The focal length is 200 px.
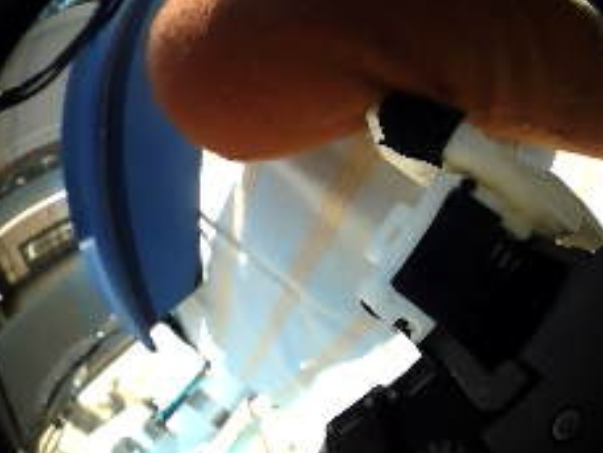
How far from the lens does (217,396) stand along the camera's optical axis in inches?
11.62

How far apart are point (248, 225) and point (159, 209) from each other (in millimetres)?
69

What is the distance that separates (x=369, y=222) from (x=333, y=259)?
0.118 feet

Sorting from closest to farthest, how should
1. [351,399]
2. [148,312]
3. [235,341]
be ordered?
1. [148,312]
2. [351,399]
3. [235,341]

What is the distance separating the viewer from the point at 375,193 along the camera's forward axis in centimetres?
10.5

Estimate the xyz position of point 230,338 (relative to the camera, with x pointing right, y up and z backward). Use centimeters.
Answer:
(-10.1, -15.1, -24.2)

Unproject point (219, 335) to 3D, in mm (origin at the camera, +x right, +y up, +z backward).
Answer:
(-122, -156, -255)

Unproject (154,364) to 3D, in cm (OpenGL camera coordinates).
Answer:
(-217.5, -189.4, -205.4)

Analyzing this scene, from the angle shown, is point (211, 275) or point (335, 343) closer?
point (335, 343)

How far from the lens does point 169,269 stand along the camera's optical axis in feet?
0.518

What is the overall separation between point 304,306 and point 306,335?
3.7cm

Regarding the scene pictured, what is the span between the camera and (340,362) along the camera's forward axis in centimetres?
16.2

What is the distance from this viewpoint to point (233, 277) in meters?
0.187

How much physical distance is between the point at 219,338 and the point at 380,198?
0.290 m

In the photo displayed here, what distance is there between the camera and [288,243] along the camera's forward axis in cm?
14.3

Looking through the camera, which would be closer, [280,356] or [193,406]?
[280,356]

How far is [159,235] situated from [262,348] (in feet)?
0.564

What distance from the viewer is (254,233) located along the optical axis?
0.505 feet

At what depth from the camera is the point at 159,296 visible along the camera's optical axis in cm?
15.1

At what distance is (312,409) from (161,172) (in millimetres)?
353

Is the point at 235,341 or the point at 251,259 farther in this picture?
the point at 235,341

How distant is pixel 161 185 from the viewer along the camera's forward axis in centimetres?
12.5

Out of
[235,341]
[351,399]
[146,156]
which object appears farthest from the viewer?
[235,341]
